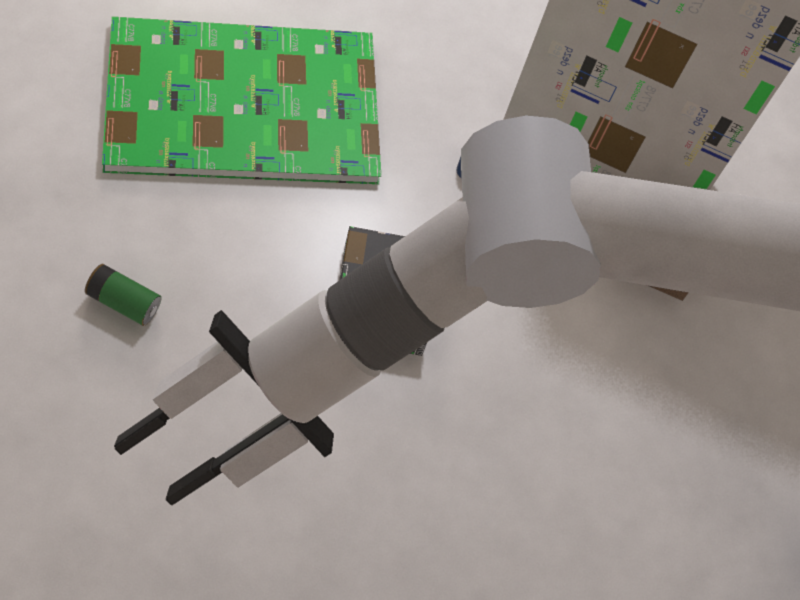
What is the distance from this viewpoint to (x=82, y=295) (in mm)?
926

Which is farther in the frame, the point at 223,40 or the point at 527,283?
the point at 223,40

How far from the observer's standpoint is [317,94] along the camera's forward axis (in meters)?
1.037

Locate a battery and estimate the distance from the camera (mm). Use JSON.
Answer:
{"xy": [122, 294], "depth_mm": 904}

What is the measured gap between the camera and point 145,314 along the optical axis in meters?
0.904

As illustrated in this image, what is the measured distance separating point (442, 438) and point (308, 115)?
0.972 ft

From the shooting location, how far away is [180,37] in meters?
1.043

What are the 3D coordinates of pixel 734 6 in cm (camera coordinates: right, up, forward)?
(23.1, 20.2, 85.8)

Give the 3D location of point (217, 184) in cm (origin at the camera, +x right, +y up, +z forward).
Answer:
(-14.6, 9.2, 99.3)

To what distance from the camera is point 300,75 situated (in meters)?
1.044

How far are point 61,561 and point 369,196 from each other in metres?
0.374

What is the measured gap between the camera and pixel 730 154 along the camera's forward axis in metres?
0.972

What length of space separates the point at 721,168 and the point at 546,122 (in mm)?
402

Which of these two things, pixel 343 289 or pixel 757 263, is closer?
pixel 757 263

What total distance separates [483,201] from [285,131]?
0.427 meters

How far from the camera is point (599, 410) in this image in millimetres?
950

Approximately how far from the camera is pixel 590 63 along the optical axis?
0.956 metres

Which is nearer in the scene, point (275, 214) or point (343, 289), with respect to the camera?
point (343, 289)
